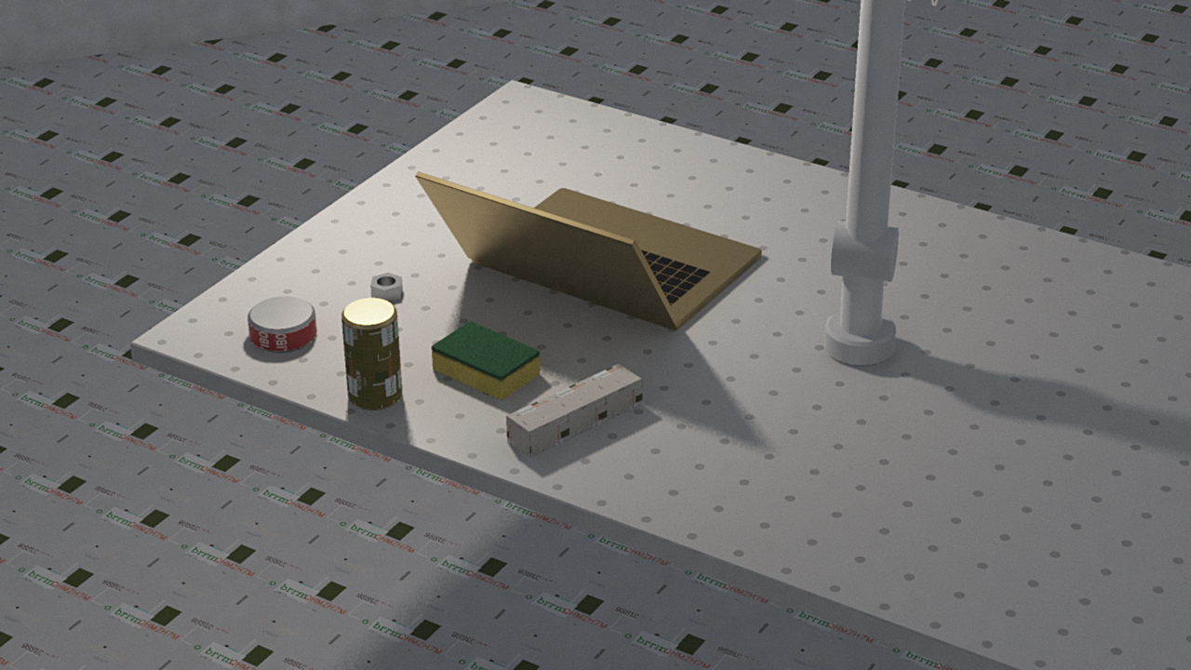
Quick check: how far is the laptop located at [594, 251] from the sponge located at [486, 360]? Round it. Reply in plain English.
Taking depth into account, the laptop located at [594, 251] and the sponge located at [486, 360] are 0.2 m apart.
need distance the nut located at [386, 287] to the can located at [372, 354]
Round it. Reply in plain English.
The distance separating the nut located at [386, 287] and the can located at [372, 354] is roughly 0.3 m.
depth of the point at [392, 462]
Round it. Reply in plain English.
From the lens, the point at [392, 462] is about 4.3 m away.
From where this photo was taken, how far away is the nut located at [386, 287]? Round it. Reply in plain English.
From the viewpoint of this photo, the nut located at [386, 287] is 3.1 m away.
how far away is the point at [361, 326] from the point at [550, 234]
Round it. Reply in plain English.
The segment joining the point at [550, 234] and the point at [361, 326] has a length of 0.3 m.
